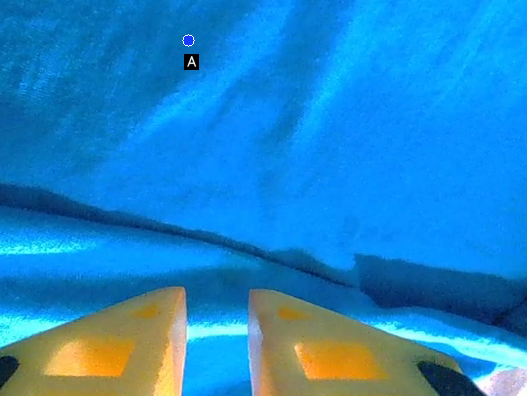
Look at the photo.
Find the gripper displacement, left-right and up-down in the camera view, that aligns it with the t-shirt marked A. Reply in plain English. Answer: Roughly 0.7 cm to the left and 4.4 cm up.
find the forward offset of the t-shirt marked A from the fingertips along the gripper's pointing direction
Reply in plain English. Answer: Something like 4.5 cm.
